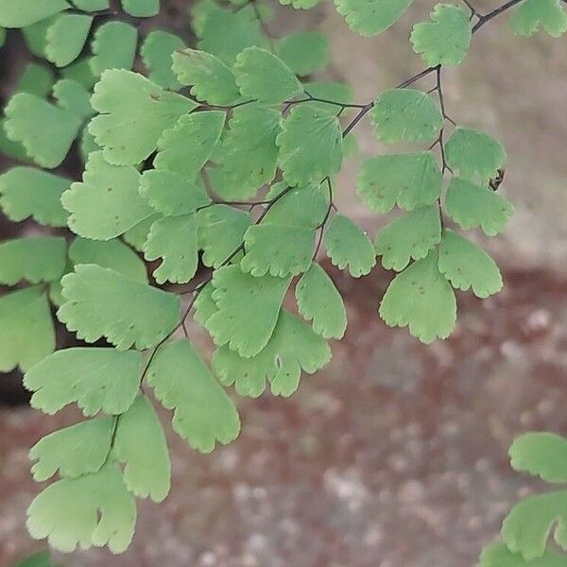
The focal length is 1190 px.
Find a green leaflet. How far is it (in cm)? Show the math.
Pixel: (115, 308)
Edges: (62, 293), (175, 324)
Apparent size = sqrt((175 - 62)^2 + (324 - 293)^2) = 117 px
Actual size ≈ 1.6 cm
Distance = focal length * actual size / apparent size = 1190 * 1.6 / 117 = 16.3 cm
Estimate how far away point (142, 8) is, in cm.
19.5
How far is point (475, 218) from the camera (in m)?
0.164
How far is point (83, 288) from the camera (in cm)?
16.2
